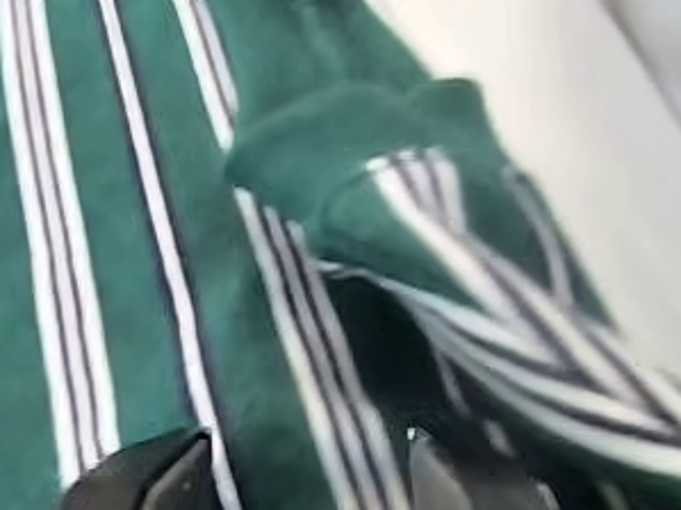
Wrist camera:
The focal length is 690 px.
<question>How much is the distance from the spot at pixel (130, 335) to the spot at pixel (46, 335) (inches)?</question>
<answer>About 0.6 inches.</answer>
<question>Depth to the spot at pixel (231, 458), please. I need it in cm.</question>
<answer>Estimated at 10.2 centimetres.</answer>
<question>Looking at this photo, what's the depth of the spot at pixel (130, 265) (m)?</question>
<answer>0.123 metres.</answer>
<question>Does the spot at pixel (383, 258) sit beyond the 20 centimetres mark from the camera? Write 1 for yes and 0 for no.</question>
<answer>0</answer>
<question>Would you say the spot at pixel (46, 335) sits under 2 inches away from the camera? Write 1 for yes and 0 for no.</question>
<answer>0</answer>
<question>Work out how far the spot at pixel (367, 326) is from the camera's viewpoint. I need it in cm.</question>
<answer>Around 11.5 centimetres.</answer>
